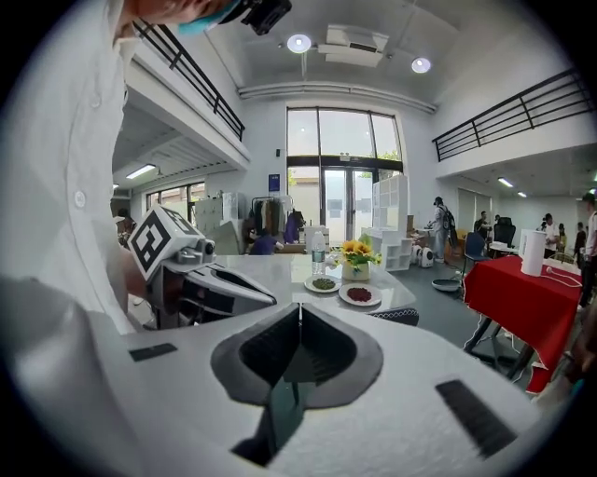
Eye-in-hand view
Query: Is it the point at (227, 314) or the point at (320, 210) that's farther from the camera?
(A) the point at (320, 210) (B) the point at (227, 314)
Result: (A)
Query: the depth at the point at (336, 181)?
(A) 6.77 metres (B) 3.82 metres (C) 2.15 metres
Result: (B)
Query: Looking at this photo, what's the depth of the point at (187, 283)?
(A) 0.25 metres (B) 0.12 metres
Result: (B)
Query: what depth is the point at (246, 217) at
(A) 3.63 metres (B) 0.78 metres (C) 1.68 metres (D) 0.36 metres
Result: (A)
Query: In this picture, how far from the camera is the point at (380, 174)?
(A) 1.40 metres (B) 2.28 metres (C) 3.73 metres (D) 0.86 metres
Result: (C)
